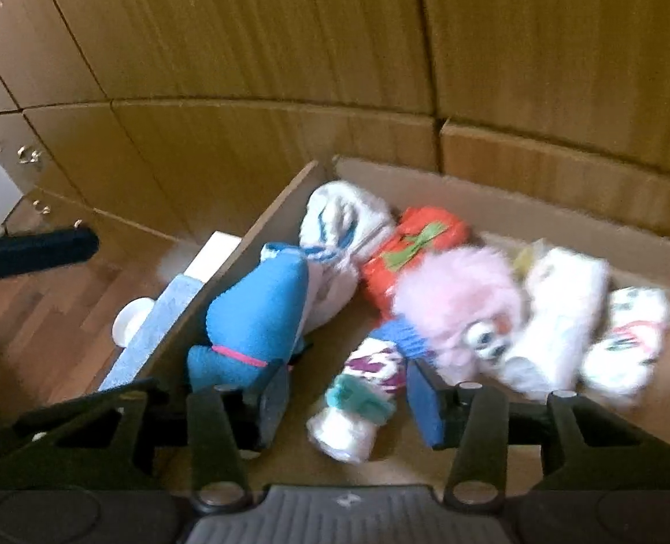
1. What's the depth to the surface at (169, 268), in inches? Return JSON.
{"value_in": 27.5}
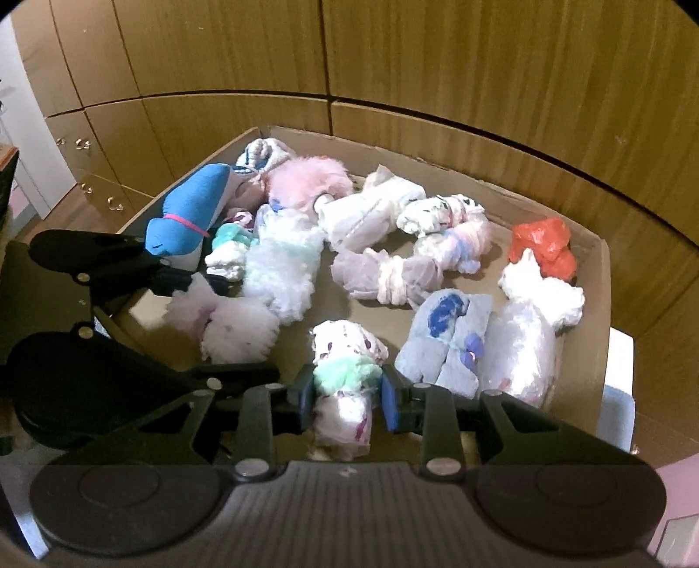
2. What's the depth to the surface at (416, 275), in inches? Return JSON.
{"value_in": 7.2}
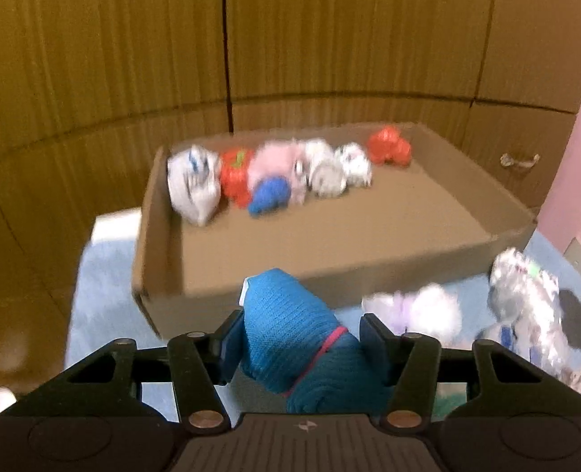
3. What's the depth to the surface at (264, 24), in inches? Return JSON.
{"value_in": 11.4}
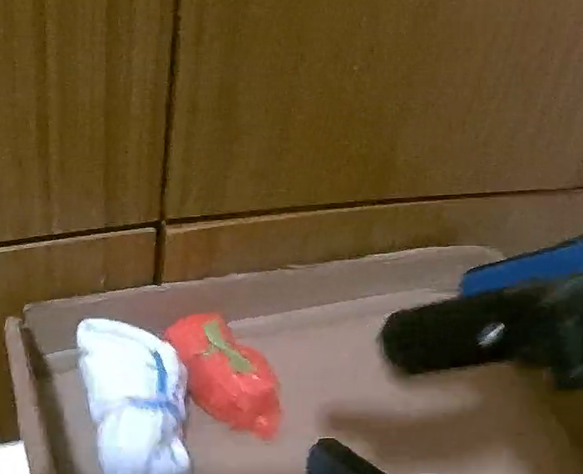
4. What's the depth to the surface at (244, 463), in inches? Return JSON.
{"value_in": 10.6}
